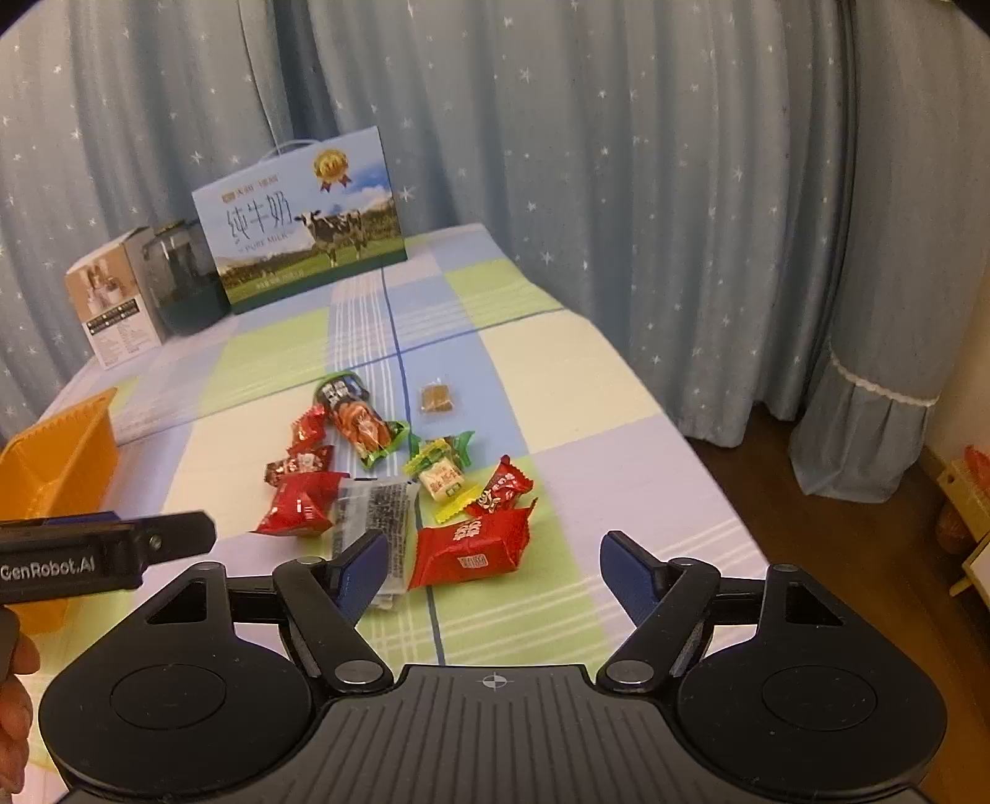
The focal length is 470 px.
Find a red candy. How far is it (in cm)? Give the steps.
Location: (486, 545)
Edge pixels: (415, 563), (529, 534)
Span in the image = √((529 − 415)² + (563 − 534)²) = 118 px
Real span ≈ 5.9 cm
Depth = focal length × real span ÷ span in the image = 470 × 5.9 ÷ 118 = 23.5 cm
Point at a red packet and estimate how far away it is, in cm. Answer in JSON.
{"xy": [304, 498], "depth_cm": 25.4}
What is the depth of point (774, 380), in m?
1.253
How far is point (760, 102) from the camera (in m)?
0.677
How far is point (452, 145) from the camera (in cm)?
70.7
